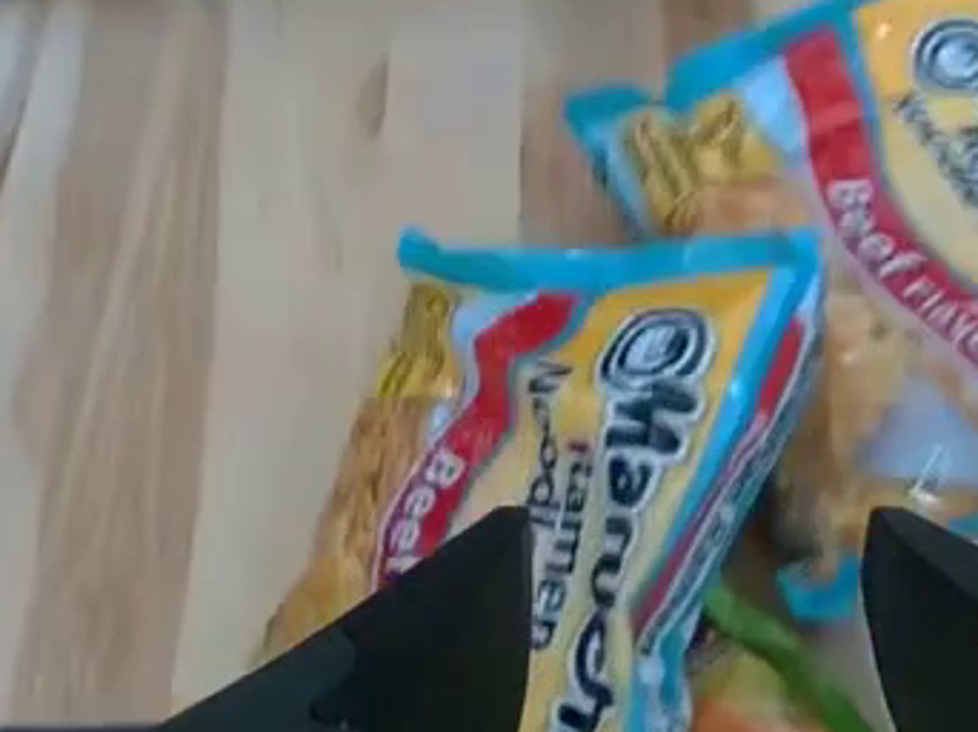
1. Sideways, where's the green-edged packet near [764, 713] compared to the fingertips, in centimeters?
right by 1.7
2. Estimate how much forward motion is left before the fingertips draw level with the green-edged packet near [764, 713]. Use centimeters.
3.9
